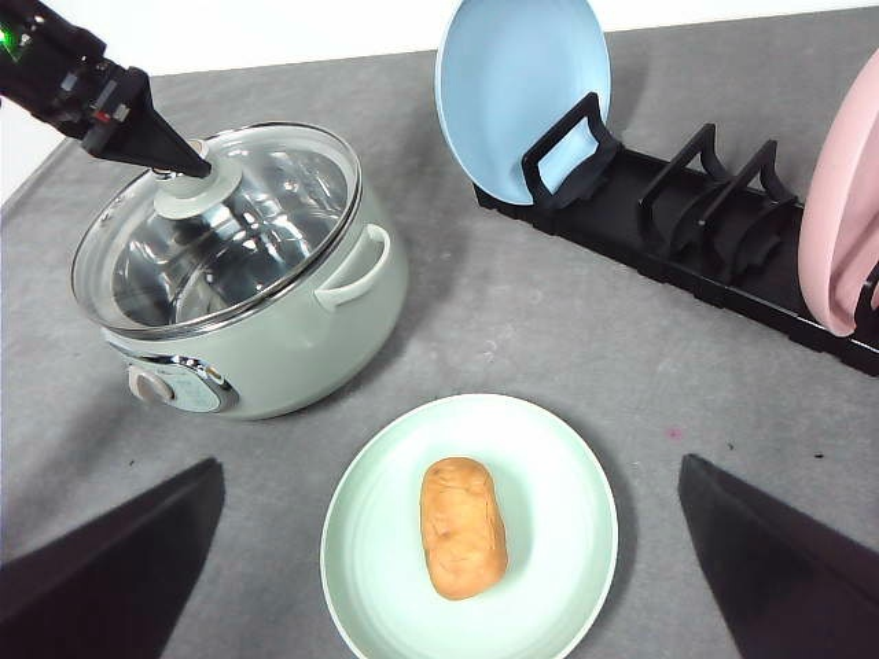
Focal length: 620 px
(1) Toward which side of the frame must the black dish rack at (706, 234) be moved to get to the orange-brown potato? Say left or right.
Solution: left
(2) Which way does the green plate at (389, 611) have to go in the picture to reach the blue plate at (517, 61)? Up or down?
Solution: up
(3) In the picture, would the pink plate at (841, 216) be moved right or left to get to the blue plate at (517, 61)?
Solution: left
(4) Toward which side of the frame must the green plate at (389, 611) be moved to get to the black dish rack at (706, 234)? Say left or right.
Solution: right
